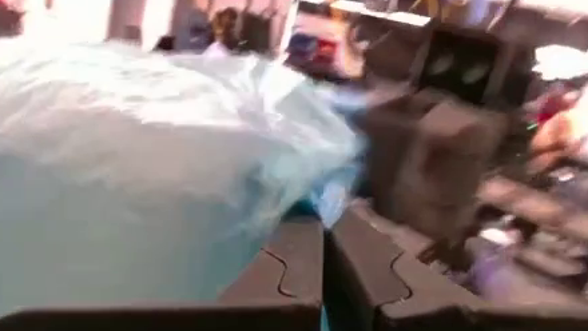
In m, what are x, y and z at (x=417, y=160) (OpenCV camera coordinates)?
(0.052, -0.002, 0.183)

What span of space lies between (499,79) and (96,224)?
205 millimetres

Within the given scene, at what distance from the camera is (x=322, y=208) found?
9.7 cm

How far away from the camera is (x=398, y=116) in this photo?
0.569ft

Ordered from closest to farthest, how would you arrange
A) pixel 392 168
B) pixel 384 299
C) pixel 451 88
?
1. pixel 384 299
2. pixel 392 168
3. pixel 451 88

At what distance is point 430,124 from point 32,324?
172 millimetres

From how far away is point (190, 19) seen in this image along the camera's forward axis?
405.8cm

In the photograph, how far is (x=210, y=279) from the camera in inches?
4.19

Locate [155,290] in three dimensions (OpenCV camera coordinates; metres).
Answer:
(-0.034, 0.030, 0.106)

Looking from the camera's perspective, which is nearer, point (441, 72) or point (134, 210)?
point (134, 210)

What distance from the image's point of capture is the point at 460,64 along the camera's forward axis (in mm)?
237

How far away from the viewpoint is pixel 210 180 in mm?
105

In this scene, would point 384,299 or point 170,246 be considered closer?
point 384,299

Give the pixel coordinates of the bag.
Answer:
(80, 194)

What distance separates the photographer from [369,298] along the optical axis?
0.211ft

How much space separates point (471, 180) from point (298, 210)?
0.396 feet

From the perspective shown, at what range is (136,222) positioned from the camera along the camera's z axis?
0.105 m
